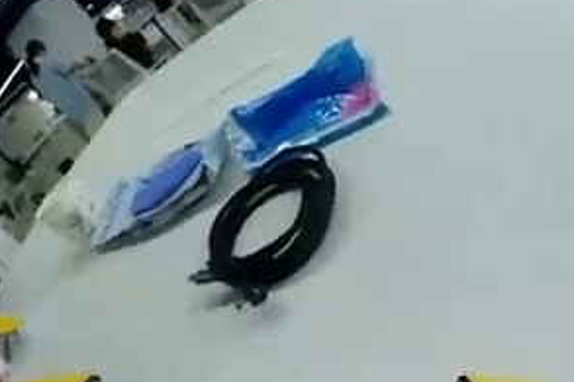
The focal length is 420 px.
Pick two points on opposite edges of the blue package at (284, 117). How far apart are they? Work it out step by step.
Physical size: about 13.6 cm
Opposite edges: (229, 145), (373, 73)
Apparent size = sqrt((373 - 229)^2 + (145 - 73)^2) = 161 px
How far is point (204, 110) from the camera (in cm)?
57.5
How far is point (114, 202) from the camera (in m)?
0.489
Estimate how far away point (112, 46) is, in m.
3.043
